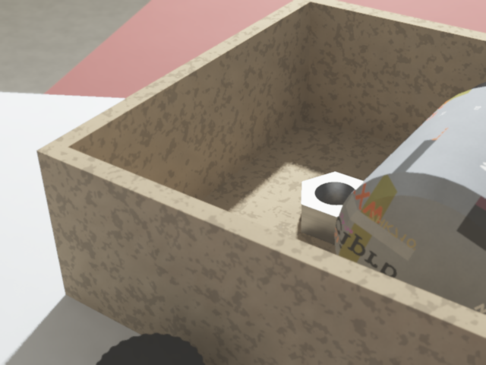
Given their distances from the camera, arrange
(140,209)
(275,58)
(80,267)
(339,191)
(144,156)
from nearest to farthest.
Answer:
(140,209), (80,267), (144,156), (339,191), (275,58)

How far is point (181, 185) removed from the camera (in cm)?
38.6

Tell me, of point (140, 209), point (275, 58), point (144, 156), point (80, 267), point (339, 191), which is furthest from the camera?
point (275, 58)

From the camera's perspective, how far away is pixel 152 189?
286 millimetres

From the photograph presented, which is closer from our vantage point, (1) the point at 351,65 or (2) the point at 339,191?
(2) the point at 339,191

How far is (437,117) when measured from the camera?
0.320 metres

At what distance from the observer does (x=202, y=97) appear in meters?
0.378

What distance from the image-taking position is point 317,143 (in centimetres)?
44.9

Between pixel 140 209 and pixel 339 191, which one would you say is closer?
pixel 140 209

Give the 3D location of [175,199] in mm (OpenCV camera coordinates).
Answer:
(-24, 6, 280)

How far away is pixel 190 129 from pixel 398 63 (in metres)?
0.121

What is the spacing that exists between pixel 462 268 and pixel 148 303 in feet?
0.400

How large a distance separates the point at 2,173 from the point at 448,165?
0.260m

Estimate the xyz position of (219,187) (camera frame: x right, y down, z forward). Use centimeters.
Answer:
(-1.3, 0.3, 41.5)

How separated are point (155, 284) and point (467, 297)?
0.381ft

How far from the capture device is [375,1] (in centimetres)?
64.0

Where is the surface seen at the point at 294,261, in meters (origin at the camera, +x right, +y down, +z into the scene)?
(0.016, 0.025, 0.253)

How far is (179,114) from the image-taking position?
367 millimetres

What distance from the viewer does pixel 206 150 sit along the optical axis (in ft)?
1.296

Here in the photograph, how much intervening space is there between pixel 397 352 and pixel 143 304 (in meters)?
0.114

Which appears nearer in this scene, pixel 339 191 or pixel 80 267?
pixel 80 267

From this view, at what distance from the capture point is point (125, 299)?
32.5cm
